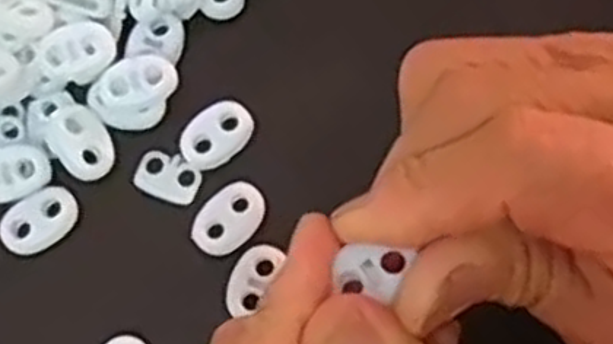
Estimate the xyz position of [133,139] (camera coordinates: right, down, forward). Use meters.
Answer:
(-0.051, -0.010, 0.290)

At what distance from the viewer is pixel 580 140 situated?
0.170 m

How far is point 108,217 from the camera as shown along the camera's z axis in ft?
0.934

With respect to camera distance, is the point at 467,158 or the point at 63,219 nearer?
the point at 467,158

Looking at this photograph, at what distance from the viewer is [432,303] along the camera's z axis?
189 millimetres

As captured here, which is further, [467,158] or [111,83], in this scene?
[111,83]

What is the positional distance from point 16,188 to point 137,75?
0.154 ft

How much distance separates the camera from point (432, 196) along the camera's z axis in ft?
0.593

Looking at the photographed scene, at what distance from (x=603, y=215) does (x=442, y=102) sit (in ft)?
0.140

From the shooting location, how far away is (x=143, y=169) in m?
0.287

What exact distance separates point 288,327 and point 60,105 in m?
0.133

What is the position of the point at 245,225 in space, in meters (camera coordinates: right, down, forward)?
(-0.017, 0.015, 0.278)

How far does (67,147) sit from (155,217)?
0.104ft

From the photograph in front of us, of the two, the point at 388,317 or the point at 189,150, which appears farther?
the point at 189,150

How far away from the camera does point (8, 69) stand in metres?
0.278

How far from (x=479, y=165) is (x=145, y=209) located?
0.136 metres

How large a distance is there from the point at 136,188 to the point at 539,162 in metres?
0.148

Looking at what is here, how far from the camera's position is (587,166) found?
0.167 meters

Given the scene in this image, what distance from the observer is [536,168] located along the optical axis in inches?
6.63

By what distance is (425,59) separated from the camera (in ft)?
0.672

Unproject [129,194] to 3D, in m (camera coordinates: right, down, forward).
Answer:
(-0.051, 0.007, 0.286)
